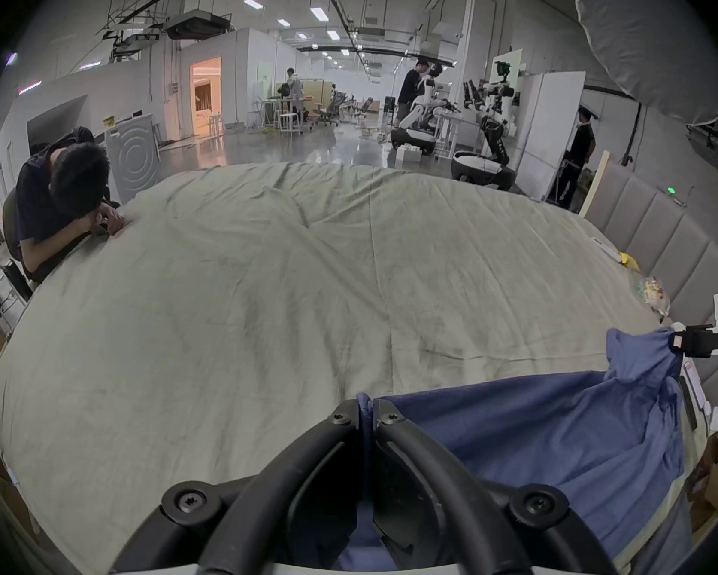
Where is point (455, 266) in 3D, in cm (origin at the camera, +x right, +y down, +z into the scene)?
(16.5, -3.7, 40.0)

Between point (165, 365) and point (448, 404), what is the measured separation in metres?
0.30

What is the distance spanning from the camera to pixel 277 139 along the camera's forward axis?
3958mm

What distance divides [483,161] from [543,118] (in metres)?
1.22

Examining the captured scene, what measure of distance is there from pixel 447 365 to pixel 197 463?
280 mm

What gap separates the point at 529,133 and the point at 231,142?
5.12 metres

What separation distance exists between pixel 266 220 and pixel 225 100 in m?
7.13

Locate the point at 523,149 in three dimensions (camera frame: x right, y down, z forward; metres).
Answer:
(2.235, -1.928, 2.515)

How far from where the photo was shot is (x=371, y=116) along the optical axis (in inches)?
212.78

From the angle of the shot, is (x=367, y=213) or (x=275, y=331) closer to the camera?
(x=275, y=331)

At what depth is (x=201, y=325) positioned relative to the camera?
26.6 centimetres

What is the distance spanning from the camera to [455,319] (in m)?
0.31

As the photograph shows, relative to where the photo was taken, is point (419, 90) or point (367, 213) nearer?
point (367, 213)

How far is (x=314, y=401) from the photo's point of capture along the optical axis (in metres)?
0.21

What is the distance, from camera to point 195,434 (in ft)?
0.56

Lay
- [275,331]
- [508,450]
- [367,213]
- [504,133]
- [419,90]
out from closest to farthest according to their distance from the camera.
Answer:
[508,450]
[275,331]
[367,213]
[504,133]
[419,90]

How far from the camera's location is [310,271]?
0.35 m

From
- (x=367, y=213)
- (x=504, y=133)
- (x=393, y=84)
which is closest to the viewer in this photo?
(x=367, y=213)

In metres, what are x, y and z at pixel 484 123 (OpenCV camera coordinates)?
(1.309, -1.759, 1.993)

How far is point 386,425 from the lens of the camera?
0.268 ft

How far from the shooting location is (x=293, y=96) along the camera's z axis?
4279 mm

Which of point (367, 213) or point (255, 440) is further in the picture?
point (367, 213)

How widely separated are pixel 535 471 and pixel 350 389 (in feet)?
0.67
